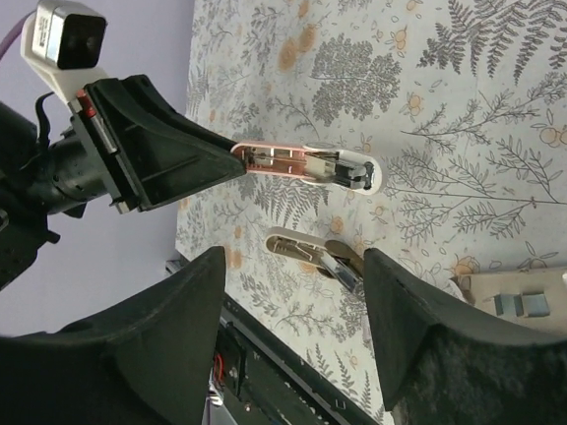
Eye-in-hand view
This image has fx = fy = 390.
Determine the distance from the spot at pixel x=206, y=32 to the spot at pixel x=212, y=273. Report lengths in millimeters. approximately 672 millimeters
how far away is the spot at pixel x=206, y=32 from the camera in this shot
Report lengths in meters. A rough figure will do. approximately 0.69 meters
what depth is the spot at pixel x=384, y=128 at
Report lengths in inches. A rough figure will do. approximately 13 inches
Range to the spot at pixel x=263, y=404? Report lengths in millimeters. approximately 486 millimeters
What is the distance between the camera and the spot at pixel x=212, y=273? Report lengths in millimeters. approximately 124 millimeters
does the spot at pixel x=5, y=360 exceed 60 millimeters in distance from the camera no
